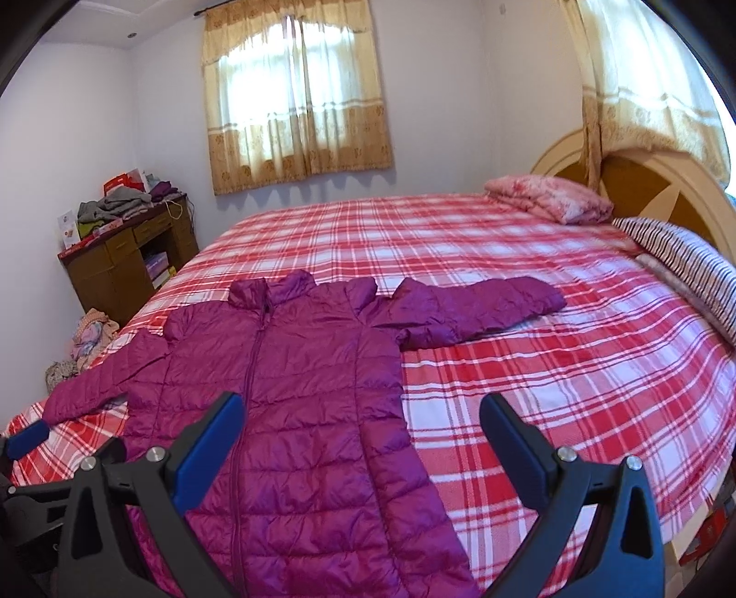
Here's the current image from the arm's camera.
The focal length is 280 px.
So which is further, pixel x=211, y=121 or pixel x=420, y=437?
pixel x=211, y=121
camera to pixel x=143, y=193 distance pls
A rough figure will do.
1609 millimetres
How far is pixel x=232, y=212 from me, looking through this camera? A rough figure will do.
2342 millimetres
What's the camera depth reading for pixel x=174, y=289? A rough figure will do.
747 millimetres
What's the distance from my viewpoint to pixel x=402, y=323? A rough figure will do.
449 millimetres
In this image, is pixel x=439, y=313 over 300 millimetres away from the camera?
yes
